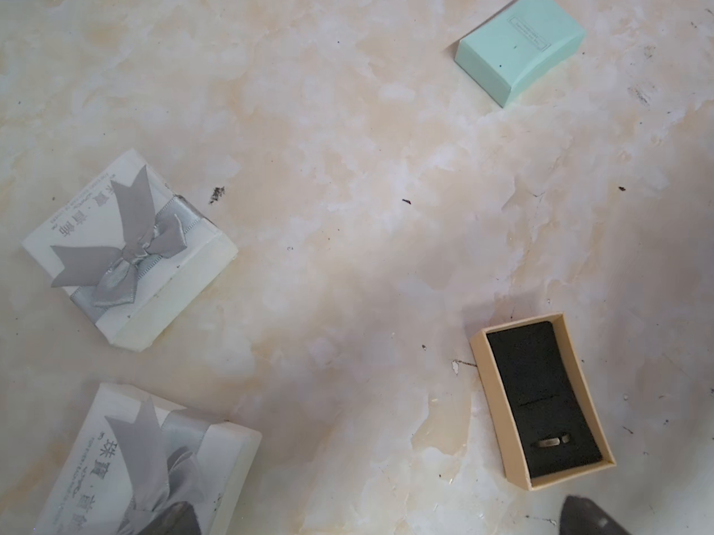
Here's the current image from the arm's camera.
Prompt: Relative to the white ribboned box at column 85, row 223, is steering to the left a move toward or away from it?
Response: Toward.

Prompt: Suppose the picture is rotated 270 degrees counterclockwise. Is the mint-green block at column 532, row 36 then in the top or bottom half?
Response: Bottom.

